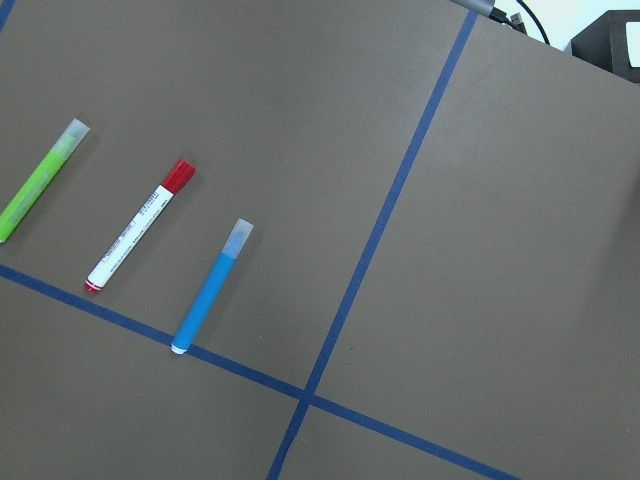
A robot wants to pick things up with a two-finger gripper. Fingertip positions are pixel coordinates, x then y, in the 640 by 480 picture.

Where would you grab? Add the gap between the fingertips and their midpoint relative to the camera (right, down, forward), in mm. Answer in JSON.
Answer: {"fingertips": [[124, 215], [157, 238]], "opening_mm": 37, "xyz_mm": [-163, -10, 421]}

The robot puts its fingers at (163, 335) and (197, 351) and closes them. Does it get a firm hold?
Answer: No

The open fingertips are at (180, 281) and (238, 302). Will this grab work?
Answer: Yes

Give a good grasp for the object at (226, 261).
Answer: [[194, 276], [230, 295]]

